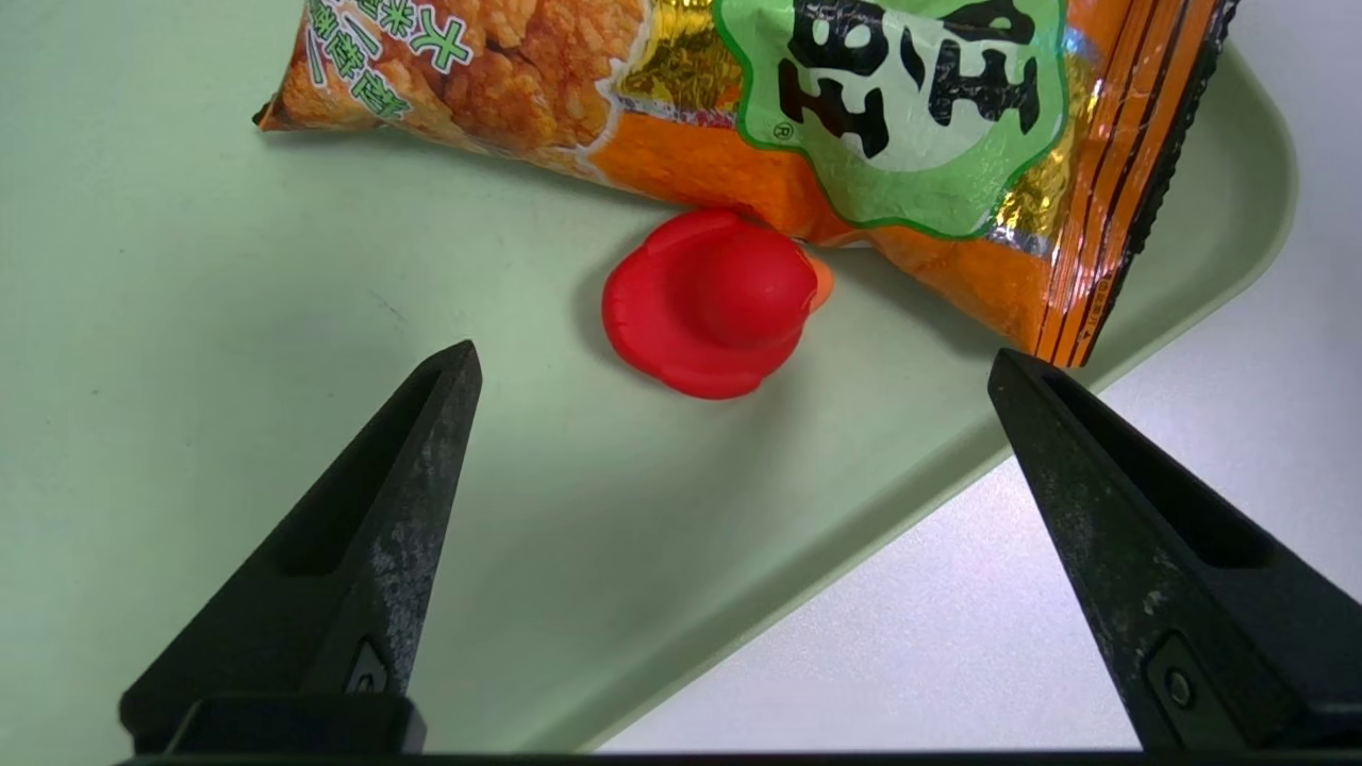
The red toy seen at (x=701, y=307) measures 45 millimetres across.
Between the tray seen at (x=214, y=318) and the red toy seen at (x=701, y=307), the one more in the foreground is the red toy.
